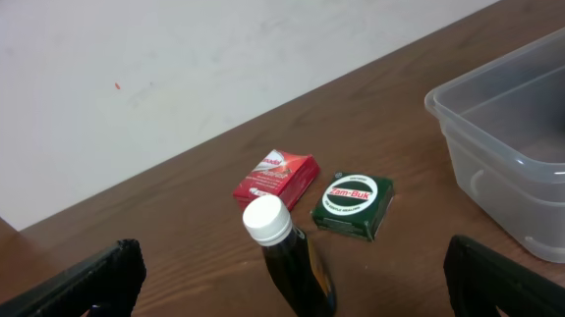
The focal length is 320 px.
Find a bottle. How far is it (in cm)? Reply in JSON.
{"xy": [300, 277], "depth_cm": 22.3}
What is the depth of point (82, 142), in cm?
61.9
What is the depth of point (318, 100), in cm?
59.0
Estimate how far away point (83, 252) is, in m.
0.496
